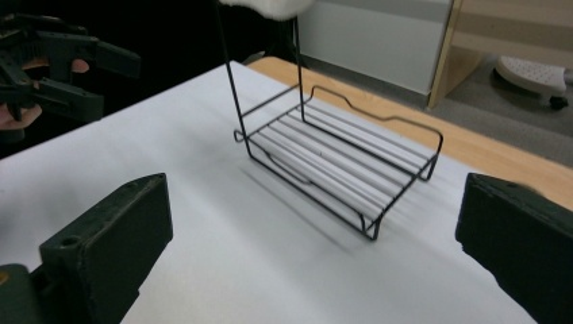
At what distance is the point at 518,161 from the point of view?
14.61 inches

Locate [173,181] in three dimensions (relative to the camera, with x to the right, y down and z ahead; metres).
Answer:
(-0.145, 0.026, 0.380)

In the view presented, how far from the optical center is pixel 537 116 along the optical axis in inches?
53.03

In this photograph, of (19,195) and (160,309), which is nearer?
(160,309)

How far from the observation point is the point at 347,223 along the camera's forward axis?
306mm

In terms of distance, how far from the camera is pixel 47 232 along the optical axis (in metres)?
0.336

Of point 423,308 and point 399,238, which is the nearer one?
point 423,308

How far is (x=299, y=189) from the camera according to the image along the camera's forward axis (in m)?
0.347

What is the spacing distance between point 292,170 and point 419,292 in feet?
0.629

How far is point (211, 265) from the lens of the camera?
0.287m

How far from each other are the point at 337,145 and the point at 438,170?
12.9 centimetres

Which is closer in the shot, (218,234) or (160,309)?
(160,309)

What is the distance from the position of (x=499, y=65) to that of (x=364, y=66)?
695mm

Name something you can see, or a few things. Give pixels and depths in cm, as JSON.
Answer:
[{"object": "rack", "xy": [338, 162], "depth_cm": 37.7}]

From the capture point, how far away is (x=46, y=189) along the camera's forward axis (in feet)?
1.281

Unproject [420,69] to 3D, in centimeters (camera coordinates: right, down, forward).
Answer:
(64.5, -44.1, 139.6)

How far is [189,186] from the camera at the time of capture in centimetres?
37.0
